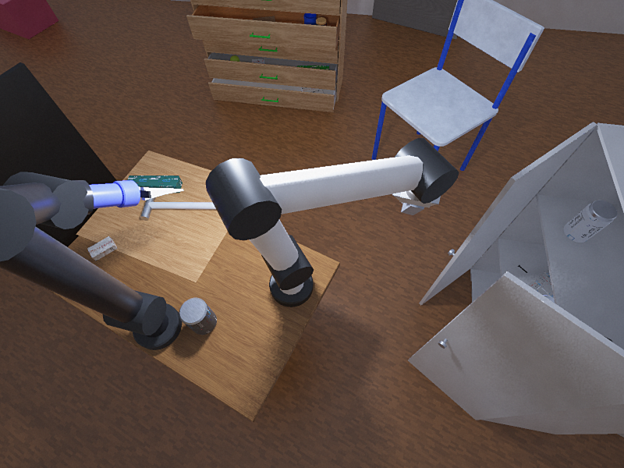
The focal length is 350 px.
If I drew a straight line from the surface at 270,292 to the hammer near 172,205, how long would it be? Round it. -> 0.47 metres.
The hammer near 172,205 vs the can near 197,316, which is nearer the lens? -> The can.
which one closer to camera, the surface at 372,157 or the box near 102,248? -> The box near 102,248.
